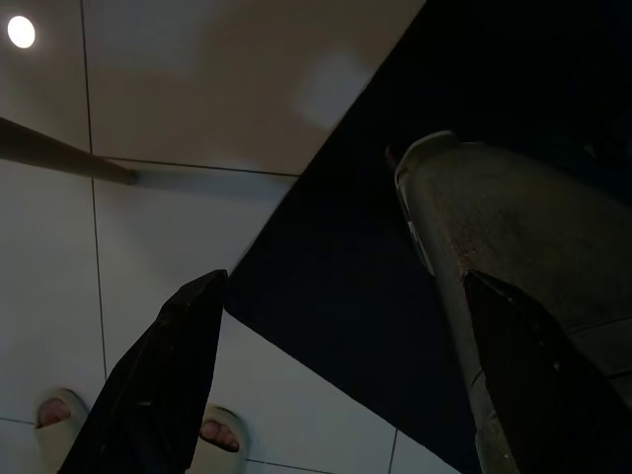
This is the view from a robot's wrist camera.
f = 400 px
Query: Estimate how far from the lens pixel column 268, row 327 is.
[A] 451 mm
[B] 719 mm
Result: [A]
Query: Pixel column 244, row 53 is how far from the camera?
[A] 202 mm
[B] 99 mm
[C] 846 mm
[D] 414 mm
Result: [D]
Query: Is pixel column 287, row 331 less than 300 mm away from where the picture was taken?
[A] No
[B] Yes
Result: [A]
